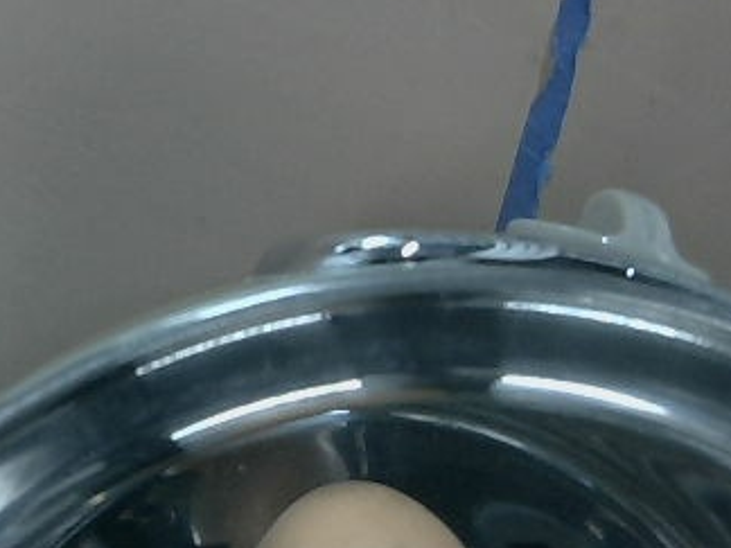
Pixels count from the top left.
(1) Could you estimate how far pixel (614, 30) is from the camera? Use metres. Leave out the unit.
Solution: 0.294
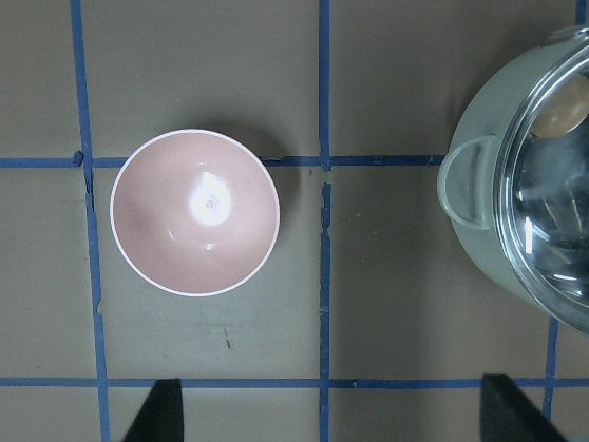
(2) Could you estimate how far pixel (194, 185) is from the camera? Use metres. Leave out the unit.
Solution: 0.486
